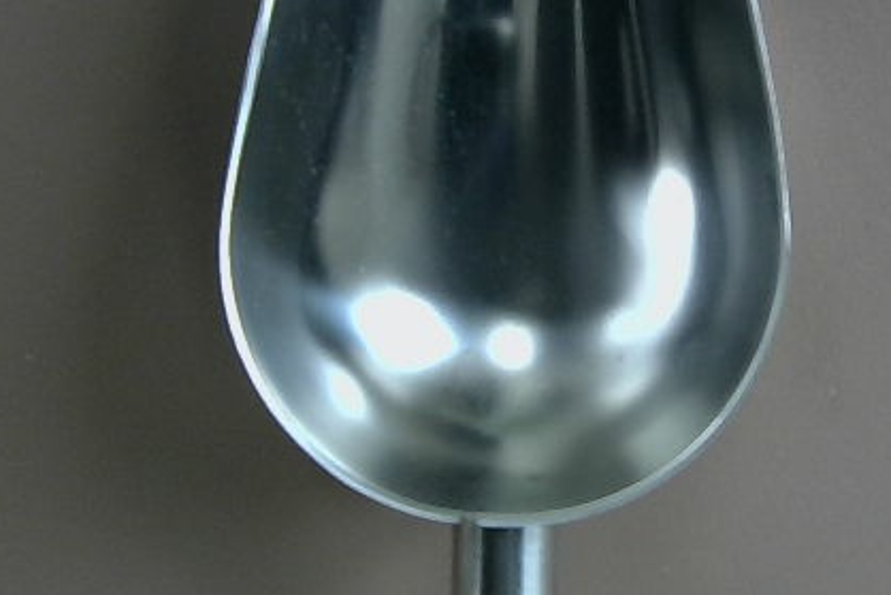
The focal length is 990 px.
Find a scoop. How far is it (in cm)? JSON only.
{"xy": [506, 231], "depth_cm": 18.2}
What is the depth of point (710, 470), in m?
0.217
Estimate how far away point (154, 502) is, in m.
0.220
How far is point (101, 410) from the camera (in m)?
0.217
